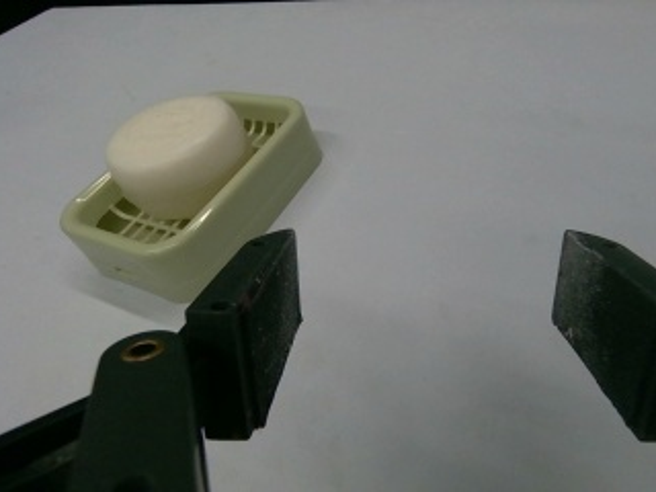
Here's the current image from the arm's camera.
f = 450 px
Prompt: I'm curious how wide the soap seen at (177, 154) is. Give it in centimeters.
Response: 6.4 cm

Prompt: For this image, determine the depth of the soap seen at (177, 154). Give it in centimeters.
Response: 19.6 cm

